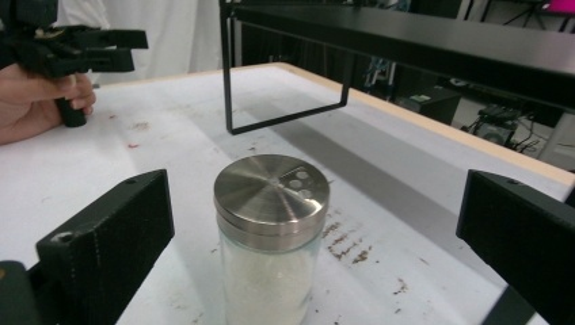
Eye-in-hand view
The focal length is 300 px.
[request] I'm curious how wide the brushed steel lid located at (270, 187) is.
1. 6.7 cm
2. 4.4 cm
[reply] 2
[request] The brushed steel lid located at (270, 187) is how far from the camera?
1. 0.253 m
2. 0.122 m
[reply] 2
